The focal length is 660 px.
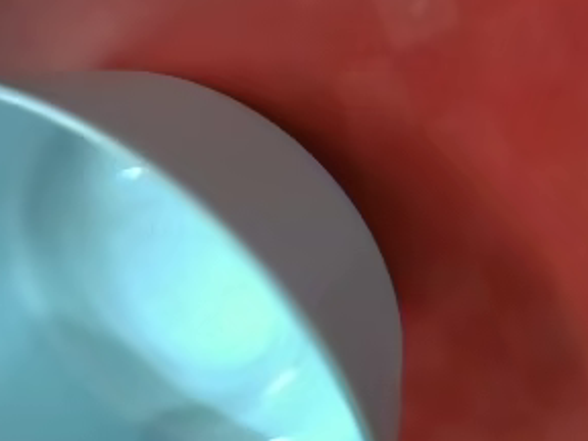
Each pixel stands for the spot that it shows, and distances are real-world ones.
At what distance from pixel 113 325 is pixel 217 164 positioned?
0.277ft

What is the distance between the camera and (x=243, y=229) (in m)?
0.082

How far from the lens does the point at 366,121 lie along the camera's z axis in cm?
11.6

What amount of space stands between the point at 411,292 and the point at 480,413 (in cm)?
3.1

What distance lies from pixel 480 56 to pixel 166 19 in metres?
0.058

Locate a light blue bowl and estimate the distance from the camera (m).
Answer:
(82,325), 0.163 m

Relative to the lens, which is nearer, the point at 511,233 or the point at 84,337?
the point at 511,233

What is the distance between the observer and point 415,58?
0.108 m

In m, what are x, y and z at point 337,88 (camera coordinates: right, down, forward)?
(0.008, -0.023, 0.116)

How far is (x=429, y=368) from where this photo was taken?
0.439 ft

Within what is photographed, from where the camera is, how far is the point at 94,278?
0.157 meters

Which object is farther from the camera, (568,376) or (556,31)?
(568,376)

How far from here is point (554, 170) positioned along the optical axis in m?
0.106

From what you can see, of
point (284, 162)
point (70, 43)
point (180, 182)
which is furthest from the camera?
point (70, 43)

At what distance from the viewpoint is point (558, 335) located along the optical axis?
119 mm

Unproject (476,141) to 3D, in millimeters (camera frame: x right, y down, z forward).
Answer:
(31, -13, 109)

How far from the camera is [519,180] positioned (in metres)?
0.109

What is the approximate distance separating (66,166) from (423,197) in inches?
3.00
